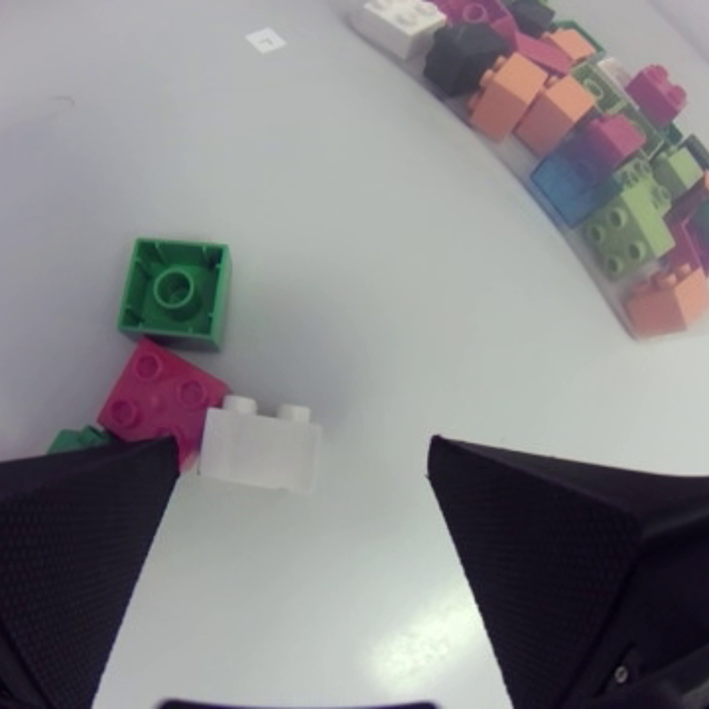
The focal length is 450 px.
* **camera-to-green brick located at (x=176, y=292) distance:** 0.146 m
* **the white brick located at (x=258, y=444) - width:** 0.020 m
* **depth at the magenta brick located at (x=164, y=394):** 0.130 m
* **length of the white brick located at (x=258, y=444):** 0.031 m
